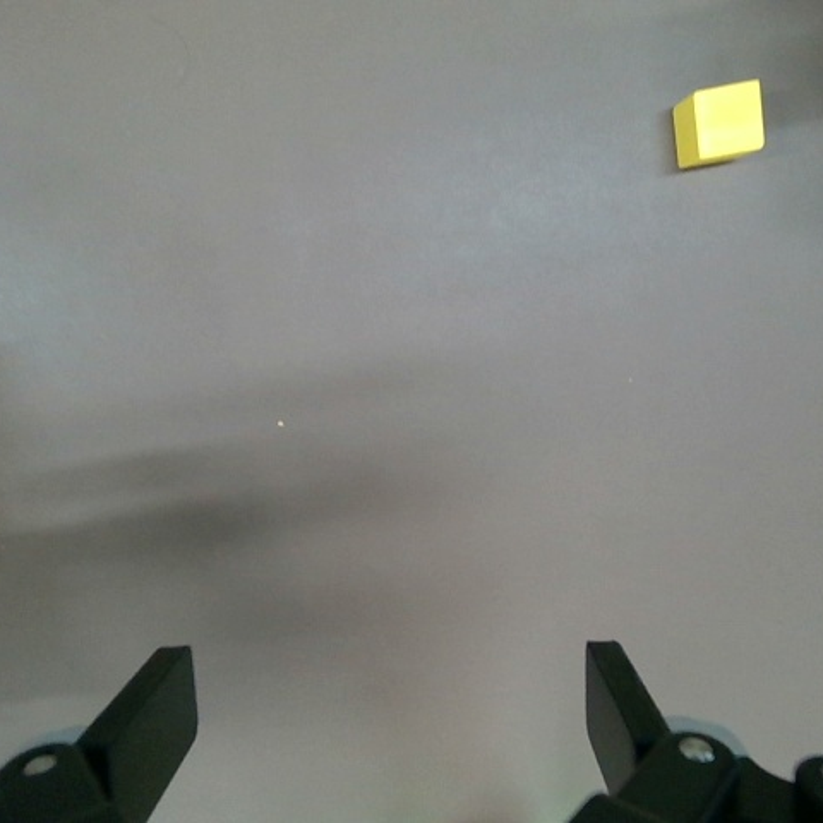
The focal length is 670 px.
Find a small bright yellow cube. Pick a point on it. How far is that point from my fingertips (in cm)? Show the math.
Where the fingertips would meet: at (391, 655), depth: about 16.4 cm
Small bright yellow cube: at (717, 120), depth: about 49.7 cm
Forward = object depth - fingertip depth = 49.7 - 16.4 = 33.3 cm
Right of the fingertips: about 22.4 cm
Down from the fingertips: about -28.1 cm
Distance = sqrt(forward^2 + right^2 + down^2) = sqrt(33.3^2 + 22.4^2 + (-28.1)^2) = 49.0 cm
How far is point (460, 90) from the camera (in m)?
0.54
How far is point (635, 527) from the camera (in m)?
0.60
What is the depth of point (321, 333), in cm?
57.7
